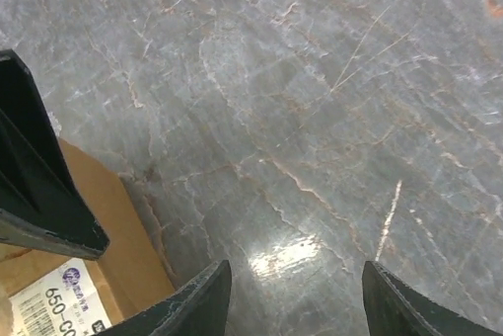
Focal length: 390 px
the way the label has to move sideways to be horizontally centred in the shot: right.
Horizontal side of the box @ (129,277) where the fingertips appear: right
